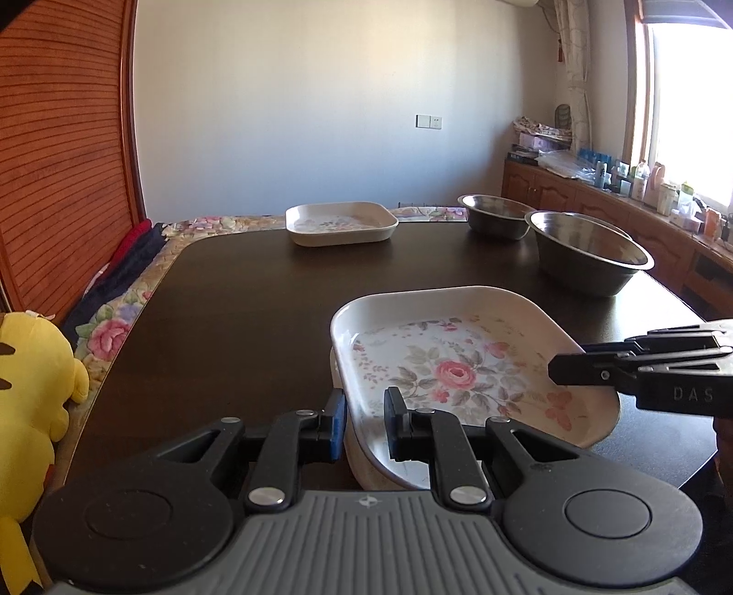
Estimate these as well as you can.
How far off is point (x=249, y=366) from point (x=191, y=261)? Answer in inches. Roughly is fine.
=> Looks like 9 inches.
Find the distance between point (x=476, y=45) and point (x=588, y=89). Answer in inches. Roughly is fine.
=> About 31 inches apart.
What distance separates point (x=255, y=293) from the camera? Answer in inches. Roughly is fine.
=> 13 inches.
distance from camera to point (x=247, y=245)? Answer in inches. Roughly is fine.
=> The camera is 17 inches from point (x=247, y=245).
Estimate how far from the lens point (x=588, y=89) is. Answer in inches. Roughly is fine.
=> Its depth is about 58 inches.
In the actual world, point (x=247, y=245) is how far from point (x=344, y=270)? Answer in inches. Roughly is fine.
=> Best guess: 6 inches.
